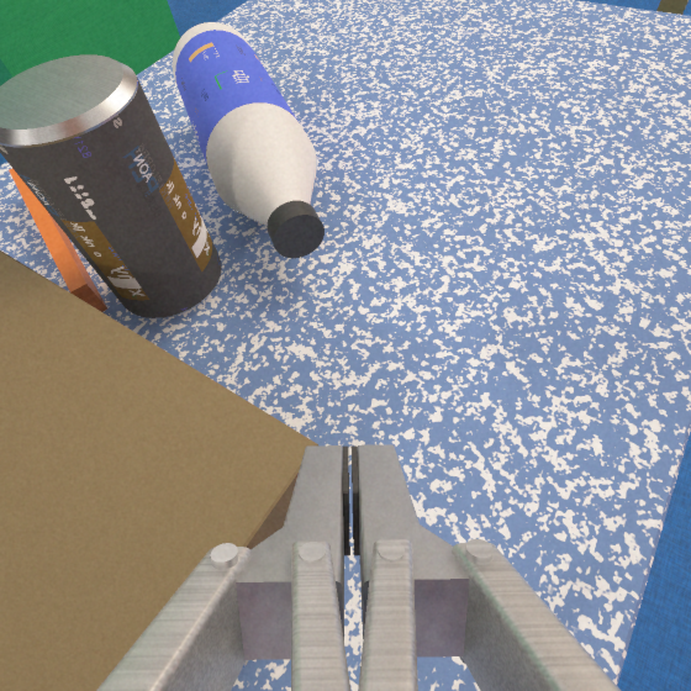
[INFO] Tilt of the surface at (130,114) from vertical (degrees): 0 degrees
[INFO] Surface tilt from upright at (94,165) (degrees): 0 degrees
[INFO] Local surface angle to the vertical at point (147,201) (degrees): 0 degrees
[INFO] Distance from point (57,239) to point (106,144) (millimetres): 134 millimetres
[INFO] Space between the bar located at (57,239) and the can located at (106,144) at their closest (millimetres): 10 millimetres
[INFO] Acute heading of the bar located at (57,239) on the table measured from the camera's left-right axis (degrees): 54 degrees
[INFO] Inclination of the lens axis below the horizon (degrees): 56 degrees
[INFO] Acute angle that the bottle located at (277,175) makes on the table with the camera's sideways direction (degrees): 68 degrees
